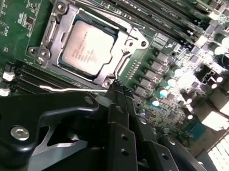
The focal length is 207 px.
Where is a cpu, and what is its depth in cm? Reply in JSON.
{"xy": [88, 44], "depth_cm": 19.3}
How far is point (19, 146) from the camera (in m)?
0.068
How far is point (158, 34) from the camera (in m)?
0.195
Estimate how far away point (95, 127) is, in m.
0.111
